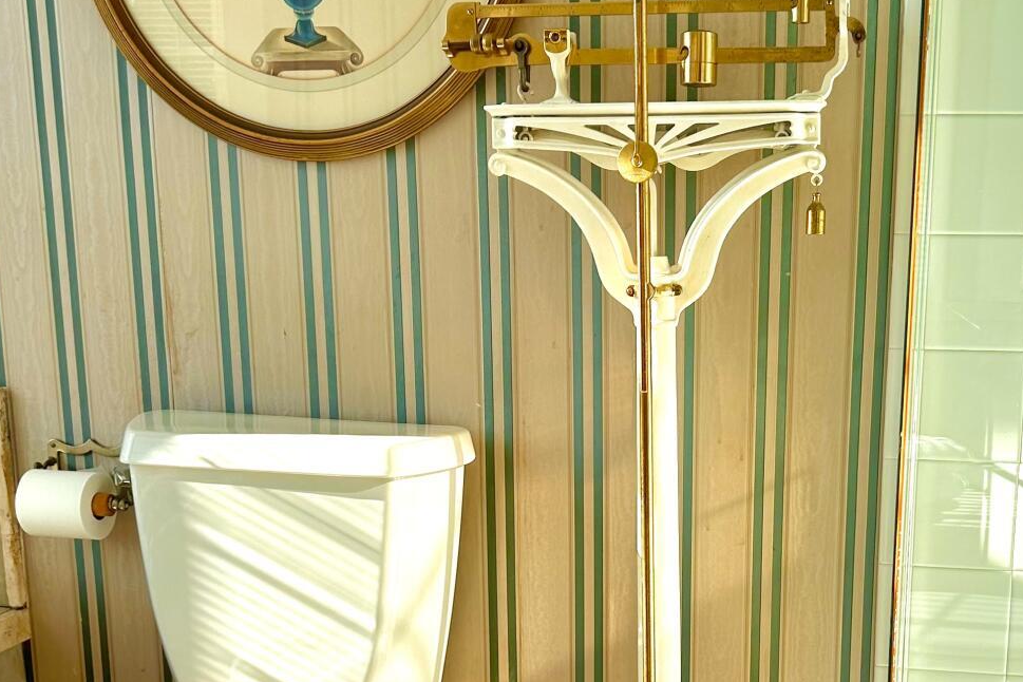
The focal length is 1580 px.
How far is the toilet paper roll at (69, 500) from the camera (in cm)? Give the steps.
Endpoints: (13, 502), (125, 504)
True size ≈ 16.6 cm
Apparent size = sqrt((125 - 13)^2 + (504 - 502)^2) = 112 px
Depth = focal length * true size / apparent size = 1580 * 16.6 / 112 = 234.2 cm
